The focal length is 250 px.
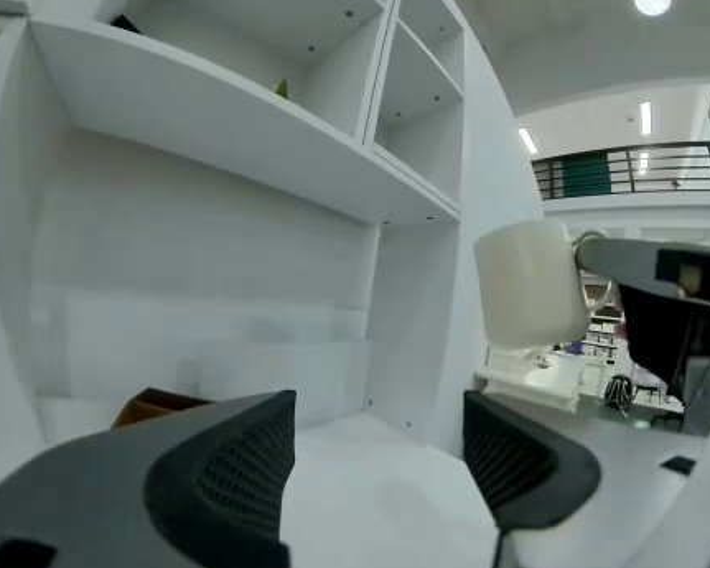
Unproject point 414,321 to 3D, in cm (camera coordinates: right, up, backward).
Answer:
(13.4, -8.7, -55.0)

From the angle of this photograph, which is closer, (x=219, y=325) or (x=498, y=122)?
(x=219, y=325)

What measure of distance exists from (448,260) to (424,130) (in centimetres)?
35.9

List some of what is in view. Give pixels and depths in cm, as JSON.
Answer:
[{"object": "cup", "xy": [526, 285], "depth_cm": 15.7}]

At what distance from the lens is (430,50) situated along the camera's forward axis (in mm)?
570

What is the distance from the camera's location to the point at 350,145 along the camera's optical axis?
0.289 metres

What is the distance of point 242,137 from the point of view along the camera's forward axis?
0.289m

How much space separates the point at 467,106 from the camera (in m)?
0.490

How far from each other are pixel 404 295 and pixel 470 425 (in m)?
0.504

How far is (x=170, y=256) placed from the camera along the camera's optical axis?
385mm

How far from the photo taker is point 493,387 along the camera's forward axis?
3.421ft

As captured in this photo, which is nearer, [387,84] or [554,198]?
[387,84]

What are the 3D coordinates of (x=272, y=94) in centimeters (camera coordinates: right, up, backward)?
(-9.0, 19.7, -21.7)

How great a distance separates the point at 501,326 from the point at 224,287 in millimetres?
457

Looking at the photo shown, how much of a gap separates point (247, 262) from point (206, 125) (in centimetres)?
26.6

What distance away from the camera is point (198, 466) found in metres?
0.043

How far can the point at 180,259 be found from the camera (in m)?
0.396

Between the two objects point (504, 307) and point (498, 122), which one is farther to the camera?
point (498, 122)
